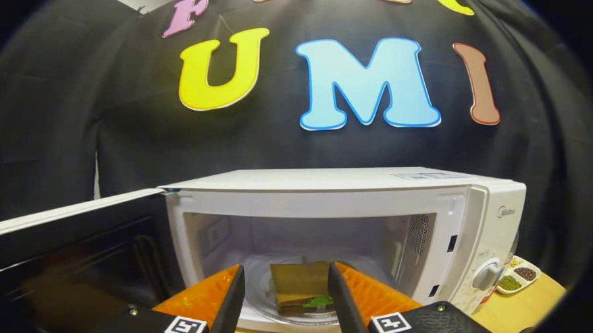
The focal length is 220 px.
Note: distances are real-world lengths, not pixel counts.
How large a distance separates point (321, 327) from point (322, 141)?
425 mm

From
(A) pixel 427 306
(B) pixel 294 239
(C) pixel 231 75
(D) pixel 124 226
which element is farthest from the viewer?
(C) pixel 231 75

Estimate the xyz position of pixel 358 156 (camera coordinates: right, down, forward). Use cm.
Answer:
(14.2, -2.7, 48.8)

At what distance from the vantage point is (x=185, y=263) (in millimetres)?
197

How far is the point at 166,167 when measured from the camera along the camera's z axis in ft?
1.934

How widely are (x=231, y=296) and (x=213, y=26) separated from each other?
2.852ft

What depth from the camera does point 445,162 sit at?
45.5cm

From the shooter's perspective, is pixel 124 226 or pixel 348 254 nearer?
pixel 124 226

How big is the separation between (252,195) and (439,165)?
1.566ft

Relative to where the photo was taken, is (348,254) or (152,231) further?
(348,254)

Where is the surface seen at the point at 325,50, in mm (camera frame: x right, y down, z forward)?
(81, -351, 506)

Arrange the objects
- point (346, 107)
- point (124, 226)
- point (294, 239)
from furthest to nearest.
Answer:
point (346, 107) > point (294, 239) > point (124, 226)

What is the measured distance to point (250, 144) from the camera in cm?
54.4

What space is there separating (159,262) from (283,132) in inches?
16.79

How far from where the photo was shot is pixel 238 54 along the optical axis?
555 millimetres

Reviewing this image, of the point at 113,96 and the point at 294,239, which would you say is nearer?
the point at 294,239

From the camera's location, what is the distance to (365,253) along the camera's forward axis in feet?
1.284

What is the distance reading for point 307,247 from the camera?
1.445 ft

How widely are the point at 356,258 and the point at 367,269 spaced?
47 mm

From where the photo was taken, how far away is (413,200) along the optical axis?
0.168 meters

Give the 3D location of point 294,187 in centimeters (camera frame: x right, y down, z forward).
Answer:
(-0.1, 2.0, 17.9)

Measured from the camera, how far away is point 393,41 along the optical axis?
46.9 centimetres

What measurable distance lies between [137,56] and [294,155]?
83.9 centimetres
